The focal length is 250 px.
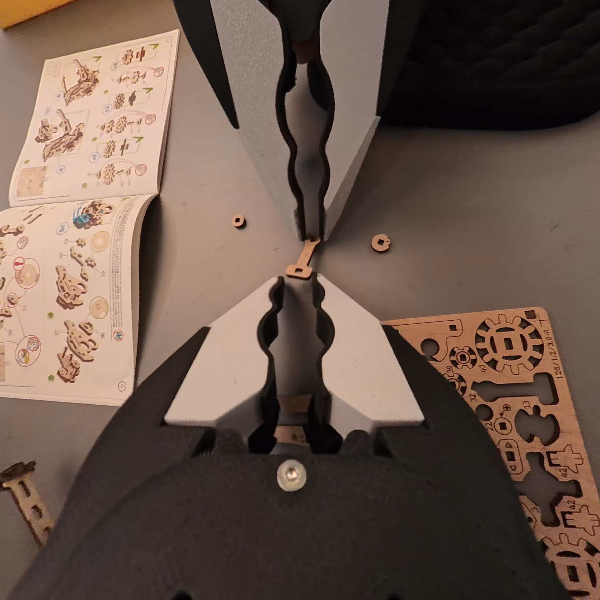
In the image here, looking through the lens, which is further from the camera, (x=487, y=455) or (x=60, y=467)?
(x=60, y=467)

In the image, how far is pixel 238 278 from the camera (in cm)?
16.5

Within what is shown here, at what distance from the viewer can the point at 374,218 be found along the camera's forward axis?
0.155 metres

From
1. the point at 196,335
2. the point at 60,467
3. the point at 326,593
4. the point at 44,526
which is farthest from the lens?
the point at 60,467

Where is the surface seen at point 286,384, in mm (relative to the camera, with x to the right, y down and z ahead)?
(-8, 49, 147)

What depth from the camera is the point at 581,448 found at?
4.52 inches

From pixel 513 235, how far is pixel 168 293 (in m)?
0.213

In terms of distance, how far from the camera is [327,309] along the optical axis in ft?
0.340

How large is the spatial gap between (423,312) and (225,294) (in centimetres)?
12.0

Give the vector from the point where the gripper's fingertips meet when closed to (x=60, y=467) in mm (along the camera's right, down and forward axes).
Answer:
(-155, 123, 10)

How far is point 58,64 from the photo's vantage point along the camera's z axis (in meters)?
0.235

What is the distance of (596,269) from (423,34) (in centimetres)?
16.3

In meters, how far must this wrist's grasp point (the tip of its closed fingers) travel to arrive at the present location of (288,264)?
0.013

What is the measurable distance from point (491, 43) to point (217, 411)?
22.7 cm

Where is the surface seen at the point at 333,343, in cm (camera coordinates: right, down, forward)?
(1.1, 1.5, 8.7)

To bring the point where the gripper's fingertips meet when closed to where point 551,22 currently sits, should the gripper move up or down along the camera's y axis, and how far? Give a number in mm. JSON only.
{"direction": "up", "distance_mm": 135}

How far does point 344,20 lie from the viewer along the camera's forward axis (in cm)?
9.3

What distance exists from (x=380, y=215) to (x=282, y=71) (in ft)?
0.288

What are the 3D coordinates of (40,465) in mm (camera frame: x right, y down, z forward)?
(-171, 109, 166)

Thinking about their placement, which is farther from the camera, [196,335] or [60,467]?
[60,467]

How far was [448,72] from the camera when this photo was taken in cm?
14.2

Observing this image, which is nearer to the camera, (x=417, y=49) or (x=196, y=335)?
(x=196, y=335)

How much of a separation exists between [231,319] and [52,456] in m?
0.178

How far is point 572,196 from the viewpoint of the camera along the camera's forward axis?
137 millimetres

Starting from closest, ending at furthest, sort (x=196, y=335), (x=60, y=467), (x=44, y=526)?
1. (x=196, y=335)
2. (x=44, y=526)
3. (x=60, y=467)

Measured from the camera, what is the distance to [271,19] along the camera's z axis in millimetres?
93

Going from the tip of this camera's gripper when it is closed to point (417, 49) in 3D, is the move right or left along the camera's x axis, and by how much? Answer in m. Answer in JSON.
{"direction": "right", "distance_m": 0.070}
